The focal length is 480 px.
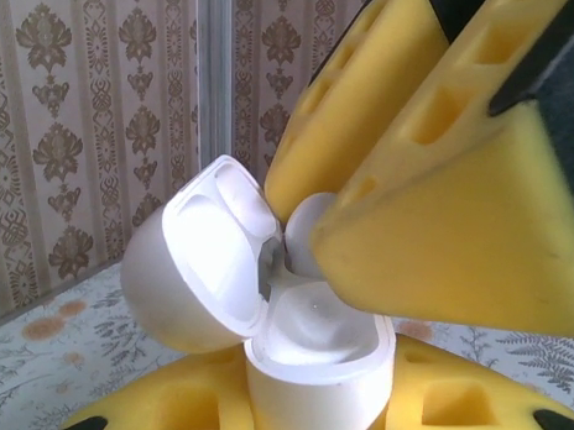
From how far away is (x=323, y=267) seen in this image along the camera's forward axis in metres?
0.073

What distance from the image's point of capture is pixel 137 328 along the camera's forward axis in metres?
0.546

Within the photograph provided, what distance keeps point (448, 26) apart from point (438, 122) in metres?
0.053

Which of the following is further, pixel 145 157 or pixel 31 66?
pixel 145 157

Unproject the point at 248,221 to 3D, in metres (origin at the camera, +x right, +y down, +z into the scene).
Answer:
(-0.007, 0.001, 0.091)

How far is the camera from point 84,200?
2.131ft

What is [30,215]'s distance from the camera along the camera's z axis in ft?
1.916

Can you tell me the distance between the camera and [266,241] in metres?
0.091

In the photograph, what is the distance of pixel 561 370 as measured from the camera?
1.642 feet

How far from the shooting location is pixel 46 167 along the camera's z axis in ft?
1.927

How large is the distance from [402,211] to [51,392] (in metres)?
0.484

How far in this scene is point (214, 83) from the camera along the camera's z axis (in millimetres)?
788

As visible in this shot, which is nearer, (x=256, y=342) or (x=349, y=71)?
(x=256, y=342)

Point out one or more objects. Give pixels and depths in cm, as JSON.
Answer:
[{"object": "charging case", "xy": [311, 382], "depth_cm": 5.9}]

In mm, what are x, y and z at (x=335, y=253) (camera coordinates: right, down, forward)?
(7, 6, 70)

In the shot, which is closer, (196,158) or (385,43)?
(385,43)

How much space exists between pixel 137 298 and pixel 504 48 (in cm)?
5.8

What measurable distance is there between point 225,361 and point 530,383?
0.501 meters
